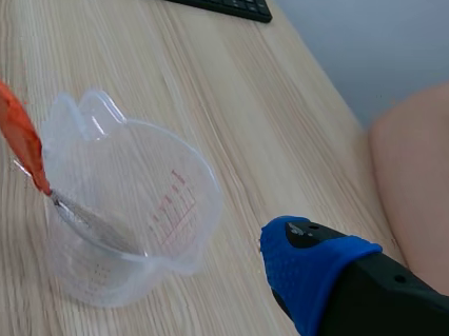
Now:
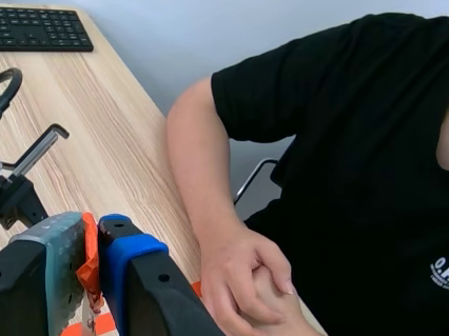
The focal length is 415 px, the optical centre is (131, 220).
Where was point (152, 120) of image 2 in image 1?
[348, 128]
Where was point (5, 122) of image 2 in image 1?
[166, 92]
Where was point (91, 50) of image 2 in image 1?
[268, 20]
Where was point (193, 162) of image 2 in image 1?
[439, 203]
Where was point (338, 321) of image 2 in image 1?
out of view
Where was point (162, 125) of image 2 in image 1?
[362, 138]
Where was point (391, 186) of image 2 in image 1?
out of view
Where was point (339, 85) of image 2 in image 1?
out of view
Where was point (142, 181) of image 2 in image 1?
[346, 214]
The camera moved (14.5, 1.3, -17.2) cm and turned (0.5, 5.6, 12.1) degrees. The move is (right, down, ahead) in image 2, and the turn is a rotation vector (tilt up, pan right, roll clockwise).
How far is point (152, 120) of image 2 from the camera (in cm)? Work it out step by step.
Same point in image 1: (348, 128)
Lens distortion: small
With the camera's turn undone = (348, 128) rotated by (-0.5, -5.6, -12.1) degrees = (276, 98)
Shift in x = 276 − 152 = 124 px
Pixels from centre = 276 − 131 = 145 px
Depth = (focal length × move right − pixels from centre × move ahead) ÷ shift = (415 × 14.5 − 145 × (-17.2)) ÷ 124 = (6017.5 − (-2494)) ÷ 124 = 8511.5 ÷ 124 = 68.6 cm
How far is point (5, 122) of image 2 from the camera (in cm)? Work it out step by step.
Same point in image 1: (166, 92)
Lens distortion: small
With the camera's turn undone = (166, 92) rotated by (-0.5, -5.6, -12.1) degrees = (98, 96)
Shift in x = 98 − 5 = 93 px
Pixels from centre = 98 − 131 = -33 px
Depth = (focal length × move right − pixels from centre × move ahead) ÷ shift = (415 × 14.5 − (-33) × (-17.2)) ÷ 93 = (6017.5 − 567.6) ÷ 93 = 5449.9 ÷ 93 = 58.6 cm
